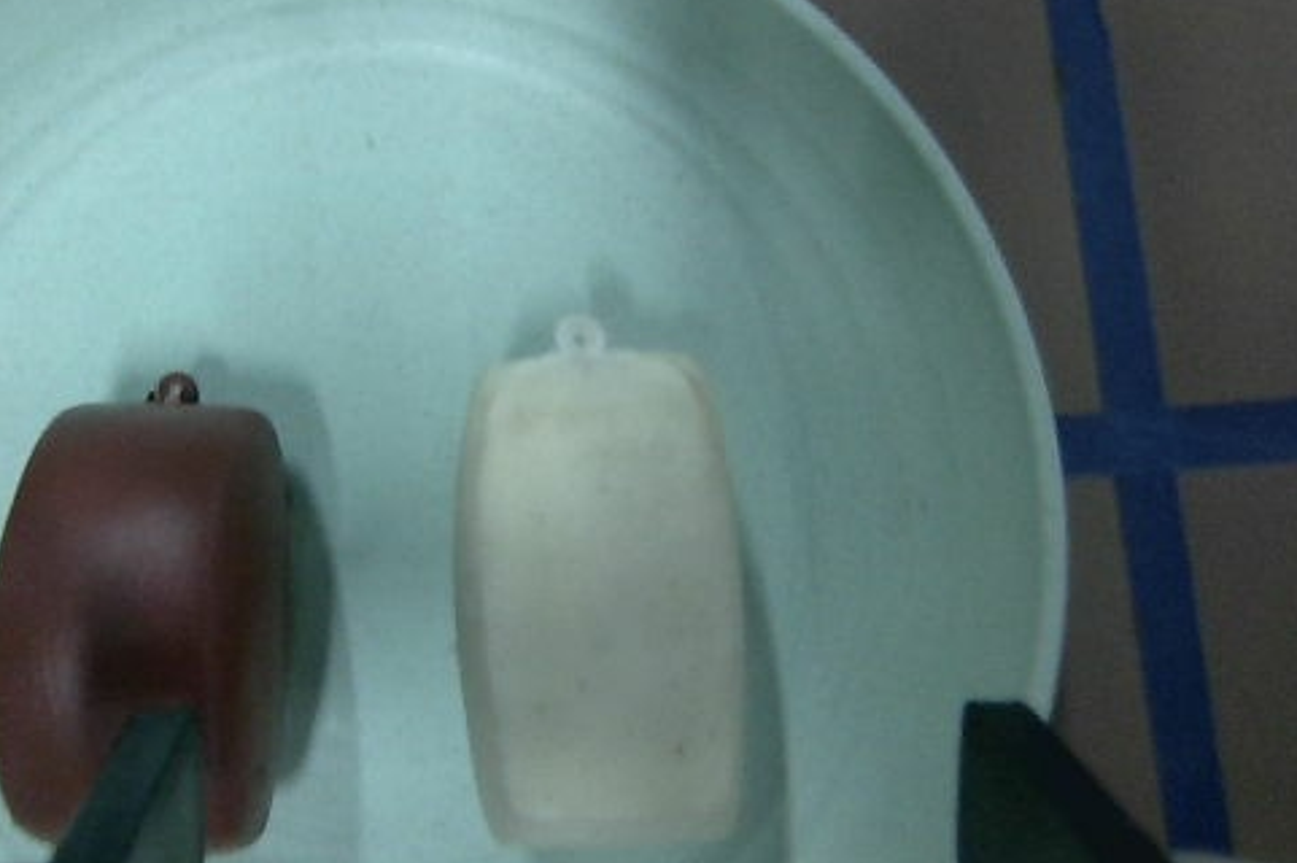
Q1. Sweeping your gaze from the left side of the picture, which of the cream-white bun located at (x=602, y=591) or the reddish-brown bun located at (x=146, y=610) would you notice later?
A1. The cream-white bun.

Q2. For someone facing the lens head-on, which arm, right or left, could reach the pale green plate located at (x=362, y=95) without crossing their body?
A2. Right.

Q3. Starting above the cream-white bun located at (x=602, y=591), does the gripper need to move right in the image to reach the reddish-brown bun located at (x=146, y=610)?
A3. No.

